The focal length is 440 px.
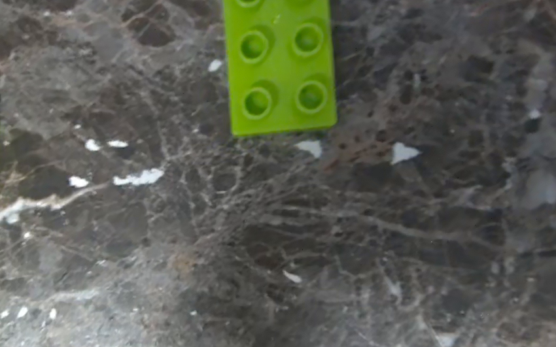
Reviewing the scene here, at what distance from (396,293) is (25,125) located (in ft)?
0.452

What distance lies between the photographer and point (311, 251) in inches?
5.98

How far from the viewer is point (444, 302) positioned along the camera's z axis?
0.510ft

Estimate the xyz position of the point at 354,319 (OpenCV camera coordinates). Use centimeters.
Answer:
(2.3, 4.4, 15.3)

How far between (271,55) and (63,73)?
0.073 metres

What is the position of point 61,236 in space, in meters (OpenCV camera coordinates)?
(-0.077, 0.021, 0.144)

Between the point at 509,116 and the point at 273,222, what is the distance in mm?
77

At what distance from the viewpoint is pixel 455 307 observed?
0.511ft

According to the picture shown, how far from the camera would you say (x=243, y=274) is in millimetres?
150

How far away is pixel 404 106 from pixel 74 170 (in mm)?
112

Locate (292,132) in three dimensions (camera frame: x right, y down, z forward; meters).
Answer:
(0.003, -0.012, 0.151)

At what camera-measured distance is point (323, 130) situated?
15.3 centimetres

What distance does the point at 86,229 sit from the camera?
0.145 m

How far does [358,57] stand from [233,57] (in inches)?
1.61

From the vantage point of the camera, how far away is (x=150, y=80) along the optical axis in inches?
5.84

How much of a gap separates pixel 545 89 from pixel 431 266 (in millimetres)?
60

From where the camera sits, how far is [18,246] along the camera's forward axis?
0.466 ft

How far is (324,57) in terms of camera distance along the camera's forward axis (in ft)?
0.472
